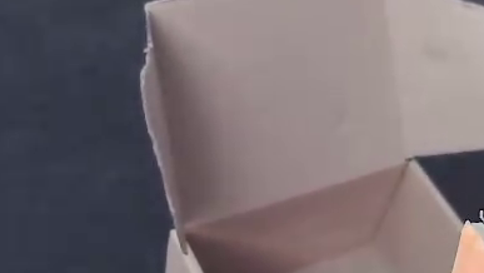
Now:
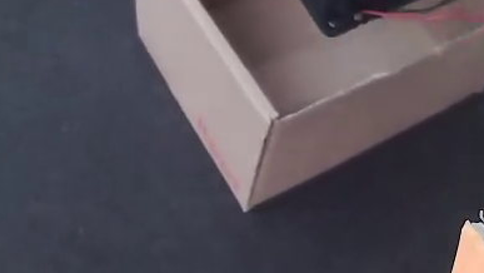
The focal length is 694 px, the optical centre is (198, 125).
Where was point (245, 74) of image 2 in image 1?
out of view
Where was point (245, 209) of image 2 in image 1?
out of view
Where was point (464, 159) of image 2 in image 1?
out of view
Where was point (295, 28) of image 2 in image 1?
out of view
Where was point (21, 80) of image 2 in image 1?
out of view
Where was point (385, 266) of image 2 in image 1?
out of view
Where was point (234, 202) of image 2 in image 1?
out of view
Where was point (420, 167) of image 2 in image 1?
out of view
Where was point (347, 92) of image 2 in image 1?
out of view
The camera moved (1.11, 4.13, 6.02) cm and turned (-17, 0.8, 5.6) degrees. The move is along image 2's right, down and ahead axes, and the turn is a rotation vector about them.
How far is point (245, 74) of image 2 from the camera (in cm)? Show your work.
Match in image 1: out of view, so can't triangulate
Depth ~ 28.4 cm
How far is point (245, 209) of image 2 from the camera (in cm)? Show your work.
Match in image 1: out of view, so can't triangulate
Depth ~ 34.9 cm
